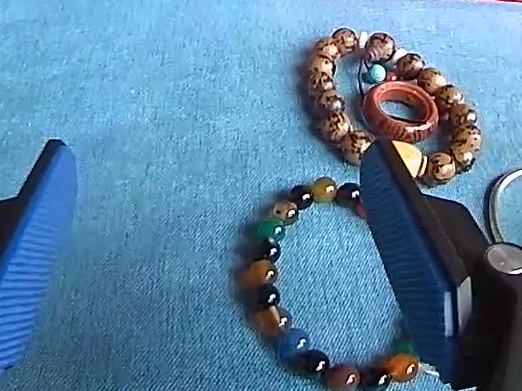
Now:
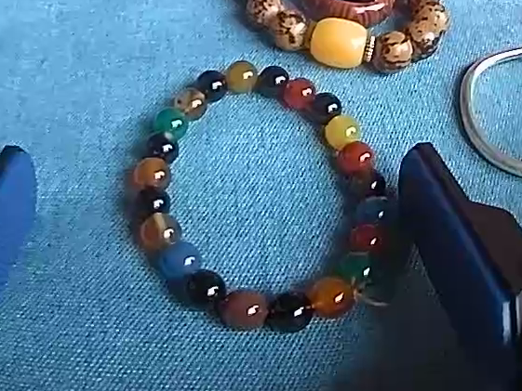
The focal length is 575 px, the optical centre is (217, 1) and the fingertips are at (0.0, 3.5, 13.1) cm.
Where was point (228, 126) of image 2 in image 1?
[314, 231]
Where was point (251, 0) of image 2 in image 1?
[325, 119]
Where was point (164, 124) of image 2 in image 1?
[267, 231]
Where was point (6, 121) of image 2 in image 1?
[122, 220]
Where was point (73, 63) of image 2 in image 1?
[176, 169]
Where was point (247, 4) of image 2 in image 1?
[321, 121]
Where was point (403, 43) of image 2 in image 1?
[449, 163]
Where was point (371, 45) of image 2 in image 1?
[424, 164]
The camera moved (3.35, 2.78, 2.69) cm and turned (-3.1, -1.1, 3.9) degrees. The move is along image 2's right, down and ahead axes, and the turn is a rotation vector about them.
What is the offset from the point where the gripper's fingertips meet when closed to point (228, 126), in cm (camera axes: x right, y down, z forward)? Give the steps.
In image 1: (314, 231)
Lens distortion: too large to triangulate
Depth: about 13.6 cm
Right of the camera = (x - centre x) * depth / focal length = (228 - 217) * 13.6 / 575 = 0.3 cm
Down from the camera = (y - centre y) * depth / focal length = (126 - 1) * 13.6 / 575 = 3.0 cm
Offset = (right, down, depth) - fingertips = (0.3, 3.0, 13.6) - (0.0, 3.5, 13.1) = (0.3, -0.5, 0.5) cm
Between the fingers? maybe
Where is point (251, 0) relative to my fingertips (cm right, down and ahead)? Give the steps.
In image 1: (325, 119)
Lens distortion: small
Corrected for the turn = (325, 119) rotated by (3.1, 1.1, -3.9) degrees = (342, 79)
Shift in x = 342 - 251 = 91 px
Pixels from centre = 342 - 217 = 125 px
Depth = (focal length * move right - pixels from centre * move ahead) / shift = (575 * 3.35 - 125 * 2.69) / 91 = (1926.25 - 336.25) / 91 = 1590 / 91 = 17.5 cm
Right of the camera = (x - centre x) * depth / focal length = (251 - 217) * 17.5 / 575 = 1.0 cm
Down from the camera = (y - centre y) * depth / focal length = (0 - 1) * 17.5 / 575 = 0.0 cm
Offset = (right, down, depth) - fingertips = (1.0, 0.0, 17.5) - (0.0, 3.5, 13.1) = (1.0, -3.5, 4.4) cm
Between the fingers? no
